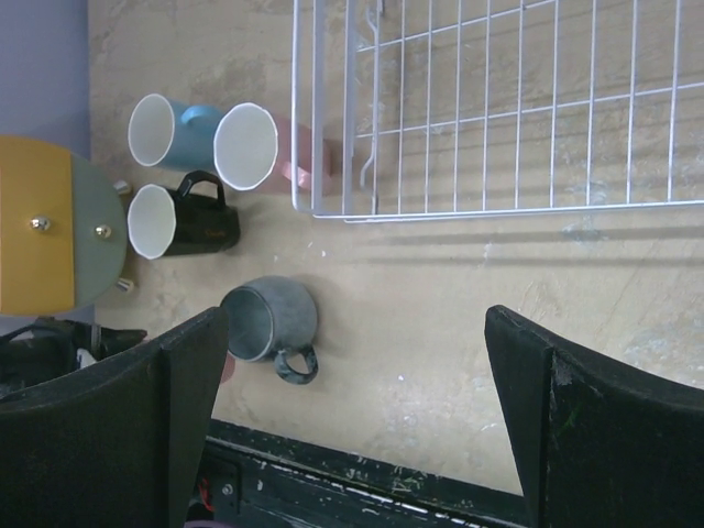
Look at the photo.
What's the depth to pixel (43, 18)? Close to 28.1in.
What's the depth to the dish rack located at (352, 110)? Close to 17.2in.
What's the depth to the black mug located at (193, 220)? Close to 19.2in.
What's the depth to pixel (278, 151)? Close to 15.4in.
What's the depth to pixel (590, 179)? Close to 14.5in.
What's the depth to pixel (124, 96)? Close to 26.9in.
